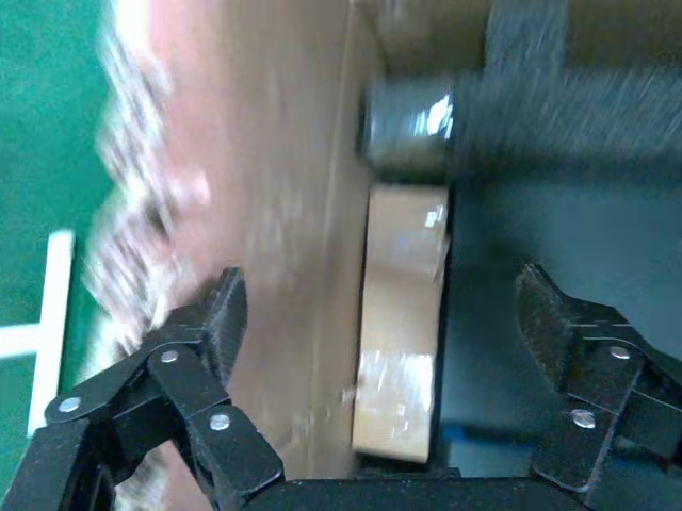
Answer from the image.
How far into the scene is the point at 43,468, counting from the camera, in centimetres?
The camera is 8.1 cm from the point at 43,468.
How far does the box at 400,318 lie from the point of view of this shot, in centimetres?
29.5 cm from the camera.
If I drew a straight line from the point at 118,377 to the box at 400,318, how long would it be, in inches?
I'd say 8.2 in.
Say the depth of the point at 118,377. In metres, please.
0.106 m or so.
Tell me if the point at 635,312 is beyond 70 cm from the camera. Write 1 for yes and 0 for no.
0
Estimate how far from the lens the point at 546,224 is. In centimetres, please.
Roughly 30.8 cm.
